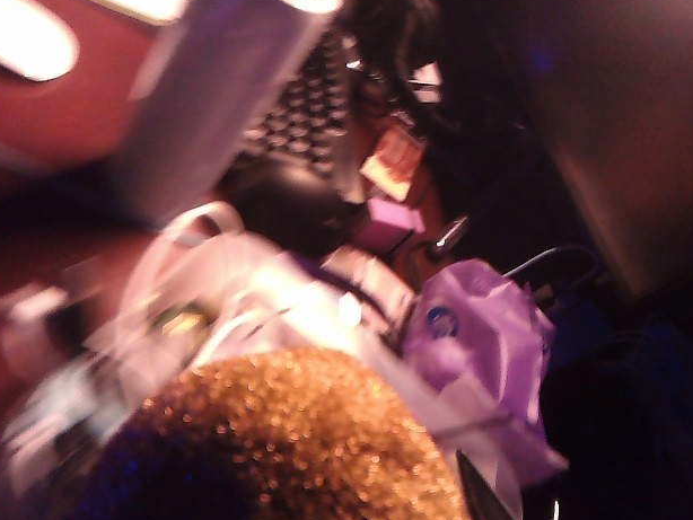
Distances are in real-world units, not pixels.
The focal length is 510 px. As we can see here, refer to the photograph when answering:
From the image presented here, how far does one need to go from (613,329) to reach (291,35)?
1.693ft

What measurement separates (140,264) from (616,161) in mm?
374

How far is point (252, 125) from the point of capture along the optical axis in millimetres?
315

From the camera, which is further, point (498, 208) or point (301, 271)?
point (498, 208)

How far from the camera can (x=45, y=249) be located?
0.30 metres

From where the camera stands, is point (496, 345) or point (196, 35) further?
point (496, 345)

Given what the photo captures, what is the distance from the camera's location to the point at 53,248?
0.30 m

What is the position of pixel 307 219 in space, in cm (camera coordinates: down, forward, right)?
(-3.2, 39.9, -3.0)

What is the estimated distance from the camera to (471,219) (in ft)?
1.87

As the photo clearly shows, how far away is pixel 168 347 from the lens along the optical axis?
0.796ft

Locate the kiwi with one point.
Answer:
(290, 443)

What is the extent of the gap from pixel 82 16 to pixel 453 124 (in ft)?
1.35

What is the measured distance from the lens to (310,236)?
406 millimetres

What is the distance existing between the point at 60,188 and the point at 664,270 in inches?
16.19

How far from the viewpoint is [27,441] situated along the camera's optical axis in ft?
0.54

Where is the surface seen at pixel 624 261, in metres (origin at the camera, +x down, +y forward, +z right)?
(0.001, 0.395, 0.214)

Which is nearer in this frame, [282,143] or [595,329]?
[282,143]

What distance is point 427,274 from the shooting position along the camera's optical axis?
1.665ft
